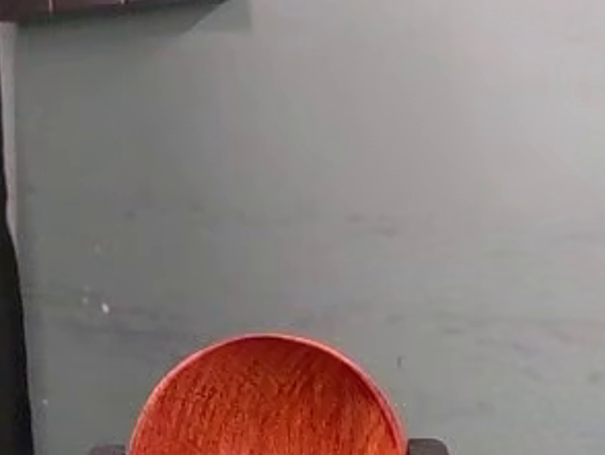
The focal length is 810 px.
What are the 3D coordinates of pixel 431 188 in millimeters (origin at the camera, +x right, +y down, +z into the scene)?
(100, -32, 654)

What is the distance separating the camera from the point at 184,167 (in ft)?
2.454

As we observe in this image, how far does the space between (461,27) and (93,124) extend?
1.211 feet

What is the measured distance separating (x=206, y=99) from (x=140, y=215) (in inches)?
5.28

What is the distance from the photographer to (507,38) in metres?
0.613

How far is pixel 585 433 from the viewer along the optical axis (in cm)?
63.0

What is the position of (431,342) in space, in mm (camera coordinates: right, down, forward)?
(101, 91, 671)

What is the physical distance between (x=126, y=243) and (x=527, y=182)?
1.249ft

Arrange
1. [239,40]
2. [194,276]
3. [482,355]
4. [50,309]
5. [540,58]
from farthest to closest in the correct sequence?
1. [50,309]
2. [194,276]
3. [239,40]
4. [482,355]
5. [540,58]

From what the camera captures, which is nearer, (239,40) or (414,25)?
(414,25)

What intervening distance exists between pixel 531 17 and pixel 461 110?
84mm

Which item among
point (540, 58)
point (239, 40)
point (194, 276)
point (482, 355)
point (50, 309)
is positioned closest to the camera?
point (540, 58)

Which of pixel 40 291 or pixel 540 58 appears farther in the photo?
pixel 40 291

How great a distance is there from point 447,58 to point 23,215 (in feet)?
1.560

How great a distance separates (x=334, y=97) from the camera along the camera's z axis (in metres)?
0.677

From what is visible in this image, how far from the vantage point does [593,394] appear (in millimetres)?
624

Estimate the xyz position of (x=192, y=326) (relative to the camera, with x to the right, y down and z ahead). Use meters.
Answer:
(-0.105, 0.093, 0.767)

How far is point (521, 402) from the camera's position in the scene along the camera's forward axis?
647 mm

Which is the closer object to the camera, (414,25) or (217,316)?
(414,25)

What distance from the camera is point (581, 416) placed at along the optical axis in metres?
0.630

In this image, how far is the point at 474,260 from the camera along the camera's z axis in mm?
648

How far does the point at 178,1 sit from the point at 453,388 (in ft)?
1.308

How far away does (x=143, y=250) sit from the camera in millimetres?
782
